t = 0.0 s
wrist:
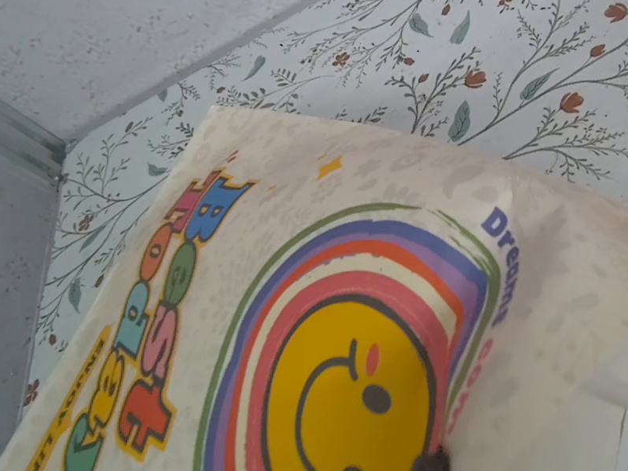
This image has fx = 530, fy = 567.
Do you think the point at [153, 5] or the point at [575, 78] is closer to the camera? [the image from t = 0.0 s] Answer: The point at [575, 78]
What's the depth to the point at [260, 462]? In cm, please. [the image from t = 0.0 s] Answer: Approximately 13.0 cm
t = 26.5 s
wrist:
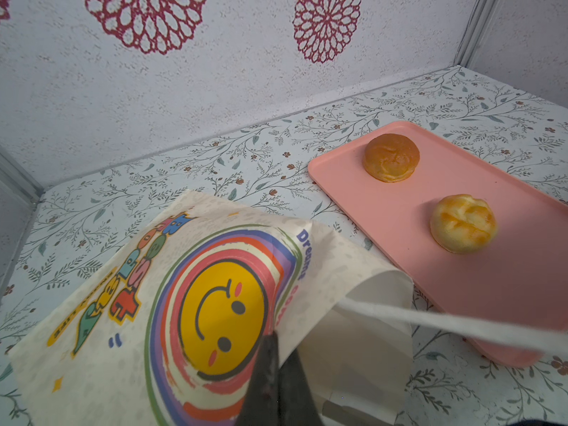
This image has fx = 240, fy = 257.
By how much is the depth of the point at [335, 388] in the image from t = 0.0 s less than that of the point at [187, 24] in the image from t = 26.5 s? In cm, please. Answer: 33.0 cm
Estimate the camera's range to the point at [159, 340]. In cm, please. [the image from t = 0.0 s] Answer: Approximately 20.8 cm
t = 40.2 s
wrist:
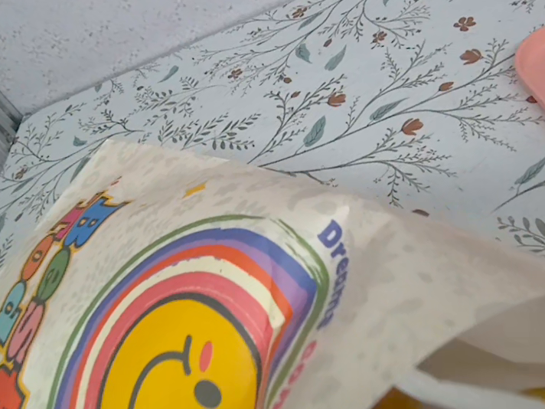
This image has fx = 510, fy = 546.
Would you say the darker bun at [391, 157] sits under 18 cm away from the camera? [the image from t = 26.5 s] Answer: No
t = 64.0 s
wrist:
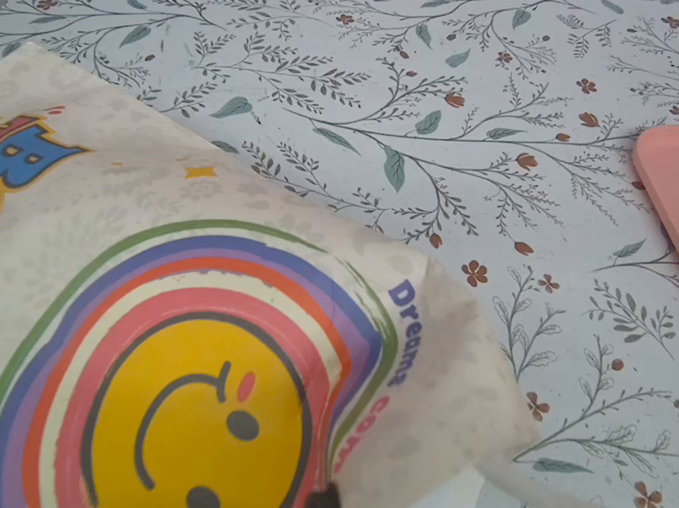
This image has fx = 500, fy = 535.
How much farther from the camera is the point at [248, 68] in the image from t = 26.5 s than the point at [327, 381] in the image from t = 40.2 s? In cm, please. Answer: 44.6 cm
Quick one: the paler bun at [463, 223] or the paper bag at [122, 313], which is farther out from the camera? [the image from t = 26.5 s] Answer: The paler bun
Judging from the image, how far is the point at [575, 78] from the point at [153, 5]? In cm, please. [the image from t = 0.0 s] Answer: Approximately 39.5 cm
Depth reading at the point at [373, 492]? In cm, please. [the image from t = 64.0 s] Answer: Approximately 9.5 cm
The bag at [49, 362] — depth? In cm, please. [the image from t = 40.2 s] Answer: Approximately 16.4 cm
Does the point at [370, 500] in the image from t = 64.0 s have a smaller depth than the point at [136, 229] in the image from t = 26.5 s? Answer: Yes
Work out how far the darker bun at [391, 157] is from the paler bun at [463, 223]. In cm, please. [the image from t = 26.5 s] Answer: Approximately 14.6 cm
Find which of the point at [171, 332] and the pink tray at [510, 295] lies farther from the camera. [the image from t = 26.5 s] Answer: The pink tray at [510, 295]
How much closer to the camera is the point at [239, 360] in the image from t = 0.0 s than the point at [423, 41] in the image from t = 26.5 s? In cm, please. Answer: 51.4 cm
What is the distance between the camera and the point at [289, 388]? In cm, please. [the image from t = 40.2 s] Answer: Approximately 10.4 cm
